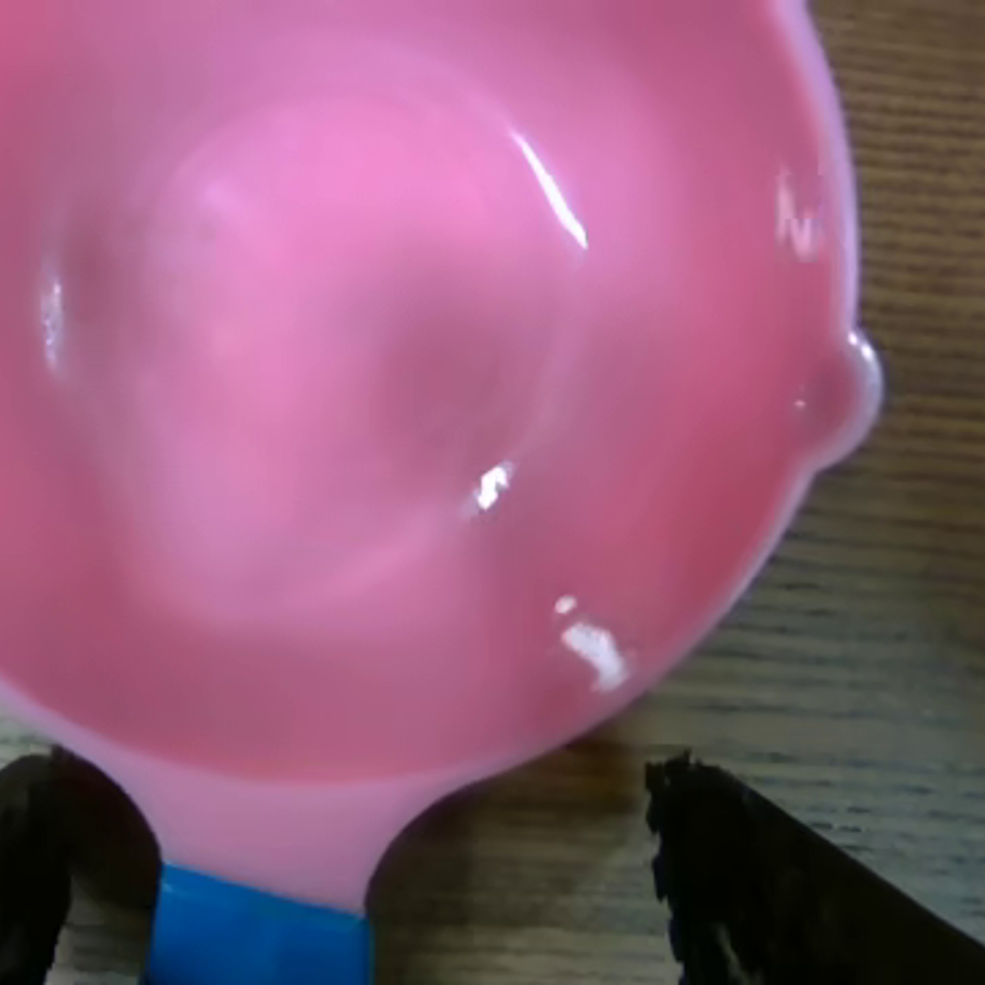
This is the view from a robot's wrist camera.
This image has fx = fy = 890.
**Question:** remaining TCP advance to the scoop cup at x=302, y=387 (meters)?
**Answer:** about 0.014 meters

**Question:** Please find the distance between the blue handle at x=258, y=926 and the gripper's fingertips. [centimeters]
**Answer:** about 2.5 centimeters

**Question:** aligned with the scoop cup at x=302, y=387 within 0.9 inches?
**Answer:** no

